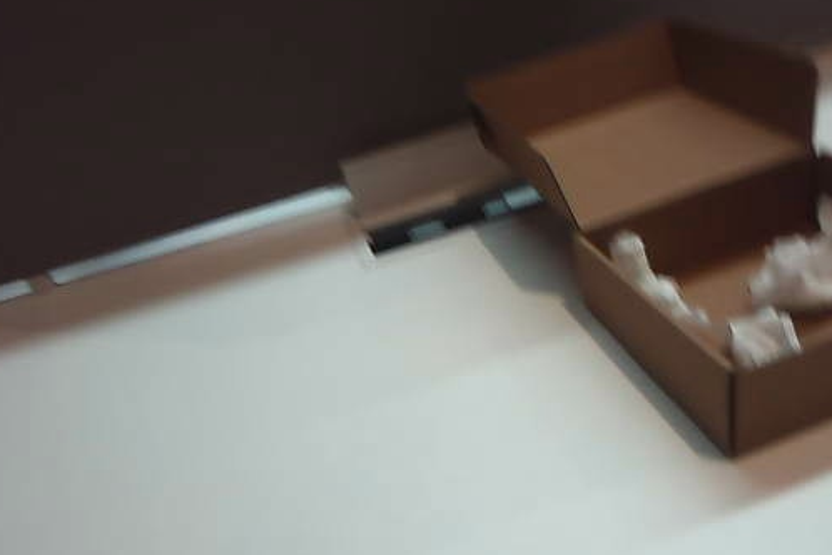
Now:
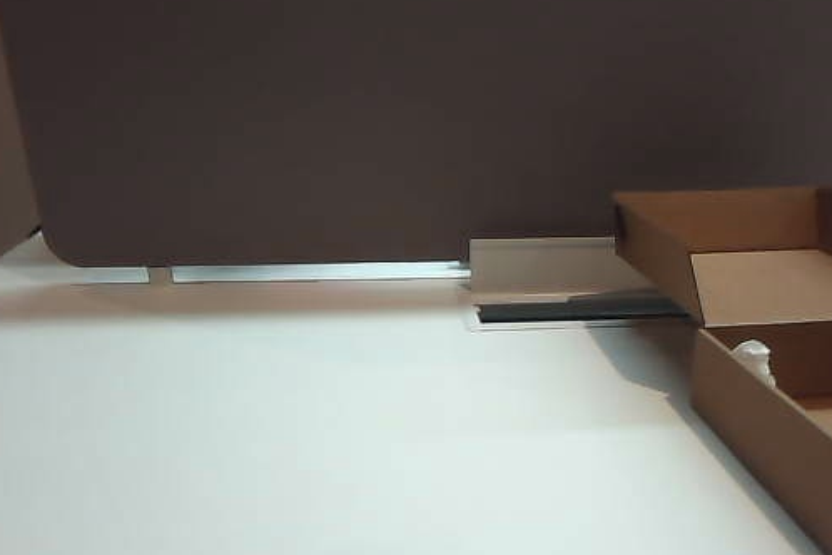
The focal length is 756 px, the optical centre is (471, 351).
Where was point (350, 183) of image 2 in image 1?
[198, 140]
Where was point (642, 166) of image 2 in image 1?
[492, 42]
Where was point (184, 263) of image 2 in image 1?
[61, 264]
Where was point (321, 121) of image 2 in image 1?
[145, 85]
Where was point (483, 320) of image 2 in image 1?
[376, 249]
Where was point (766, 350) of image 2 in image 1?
[639, 241]
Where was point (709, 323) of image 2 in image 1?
[582, 226]
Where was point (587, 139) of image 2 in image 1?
[428, 29]
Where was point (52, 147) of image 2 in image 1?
out of view
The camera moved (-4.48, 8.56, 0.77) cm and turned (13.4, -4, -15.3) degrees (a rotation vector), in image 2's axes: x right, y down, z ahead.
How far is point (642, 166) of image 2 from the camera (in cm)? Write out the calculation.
In image 1: (492, 42)
Lens distortion: small
Corrected for the turn = (492, 42) rotated by (-13.4, 4, 15.3) degrees = (596, 252)
Disparity in y = 252 - 166 = 86 px
Pixels from centre = 252 - 351 = -99 px
Depth = (focal length * move down - pixels from centre * move ahead) / disparity = (756 * 8.56 - (-99) * 0.77) / 86 = (6471.36 - (-76.23)) / 86 = 6547.59 / 86 = 76.1 cm
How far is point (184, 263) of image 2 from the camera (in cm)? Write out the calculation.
In image 1: (61, 264)
Lens distortion: small
Corrected for the turn = (61, 264) rotated by (-13.4, 4, 15.3) degrees = (144, 346)
Disparity in y = 346 - 263 = 83 px
Pixels from centre = 346 - 351 = -5 px
Depth = (focal length * move down - pixels from centre * move ahead) / disparity = (756 * 8.56 - (-5) * 0.77) / 83 = (6471.36 - (-3.85)) / 83 = 6475.21 / 83 = 78.0 cm
